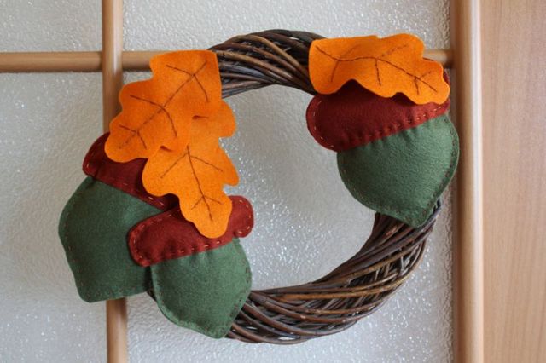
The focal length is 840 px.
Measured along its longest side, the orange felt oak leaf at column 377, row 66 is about 11.2 cm.
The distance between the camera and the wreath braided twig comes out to 69.3 cm.
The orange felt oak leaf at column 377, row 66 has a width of 4.4 cm.
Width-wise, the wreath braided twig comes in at 25.1 cm.
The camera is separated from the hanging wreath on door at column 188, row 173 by 65.9 cm.
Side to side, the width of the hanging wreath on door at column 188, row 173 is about 32.4 cm.
